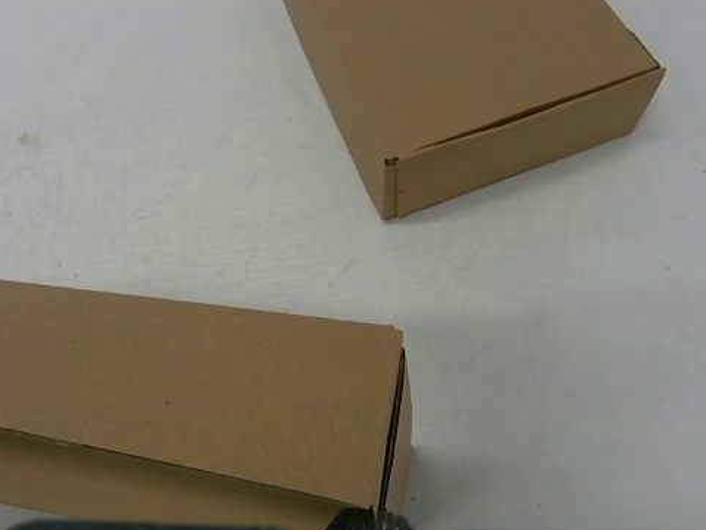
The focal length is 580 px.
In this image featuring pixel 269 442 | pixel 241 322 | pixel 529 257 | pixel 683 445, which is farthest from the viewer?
pixel 529 257

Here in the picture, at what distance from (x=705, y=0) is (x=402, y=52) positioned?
0.268 m

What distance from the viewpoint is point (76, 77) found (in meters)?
0.477

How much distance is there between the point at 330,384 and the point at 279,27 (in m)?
0.385

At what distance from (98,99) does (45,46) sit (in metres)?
0.086

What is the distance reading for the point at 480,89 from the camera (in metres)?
0.350

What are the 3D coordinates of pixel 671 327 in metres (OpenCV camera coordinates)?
(0.188, 0.037, 0.333)

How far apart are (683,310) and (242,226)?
282mm

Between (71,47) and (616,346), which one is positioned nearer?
(616,346)

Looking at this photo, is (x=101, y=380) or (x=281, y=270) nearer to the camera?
(x=101, y=380)

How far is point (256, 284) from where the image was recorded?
0.374 m

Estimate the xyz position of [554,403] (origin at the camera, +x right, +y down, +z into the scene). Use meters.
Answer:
(0.114, 0.078, 0.320)

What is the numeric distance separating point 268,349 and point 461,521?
0.176 m

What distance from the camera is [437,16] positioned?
0.379m

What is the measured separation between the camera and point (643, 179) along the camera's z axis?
38.2 centimetres

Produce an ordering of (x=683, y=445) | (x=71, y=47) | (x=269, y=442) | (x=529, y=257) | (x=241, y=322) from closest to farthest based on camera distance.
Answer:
(x=269, y=442)
(x=241, y=322)
(x=683, y=445)
(x=529, y=257)
(x=71, y=47)

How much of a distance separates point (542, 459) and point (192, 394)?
20.8 centimetres

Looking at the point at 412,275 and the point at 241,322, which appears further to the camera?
the point at 412,275

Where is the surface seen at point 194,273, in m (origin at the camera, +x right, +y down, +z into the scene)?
(-0.103, 0.006, 0.382)

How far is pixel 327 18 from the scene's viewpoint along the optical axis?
389 mm

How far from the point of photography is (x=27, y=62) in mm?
490

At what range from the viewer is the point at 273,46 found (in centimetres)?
47.0

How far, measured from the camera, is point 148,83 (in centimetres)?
46.6
